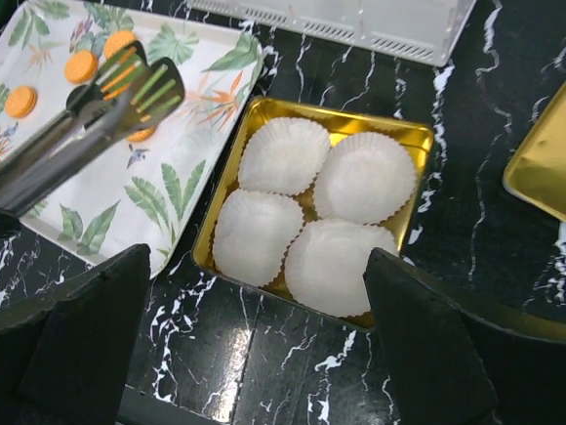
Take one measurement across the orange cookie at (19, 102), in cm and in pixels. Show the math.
Real span ~ 4.9 cm
Edge pixels: (8, 114), (33, 89)
Span in pixels = sqrt((33 - 8)**2 + (114 - 89)**2) = 35 px
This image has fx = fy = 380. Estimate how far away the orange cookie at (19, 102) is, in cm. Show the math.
Distance from the camera = focal length * real span / span in pixels = 380 * 4.9 / 35 = 53.2 cm
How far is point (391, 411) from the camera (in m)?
0.30
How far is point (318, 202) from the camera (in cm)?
34.4
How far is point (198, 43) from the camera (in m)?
0.47
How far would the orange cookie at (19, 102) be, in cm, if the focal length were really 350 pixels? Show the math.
Distance from the camera = focal length * real span / span in pixels = 350 * 4.9 / 35 = 49.0 cm
